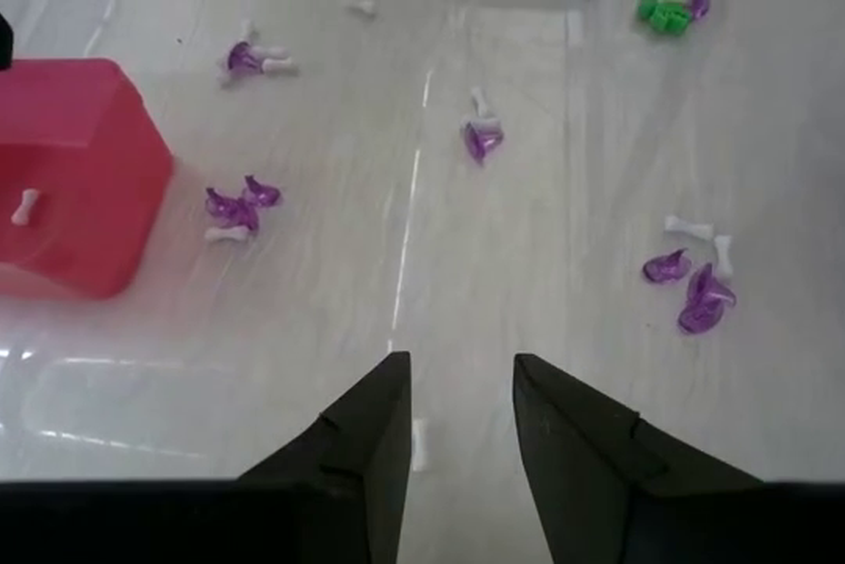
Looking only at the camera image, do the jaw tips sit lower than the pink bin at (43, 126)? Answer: yes
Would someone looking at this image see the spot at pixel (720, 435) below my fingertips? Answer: yes
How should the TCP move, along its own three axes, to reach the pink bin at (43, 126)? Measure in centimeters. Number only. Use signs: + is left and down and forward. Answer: +25.5, -4.2, +24.5
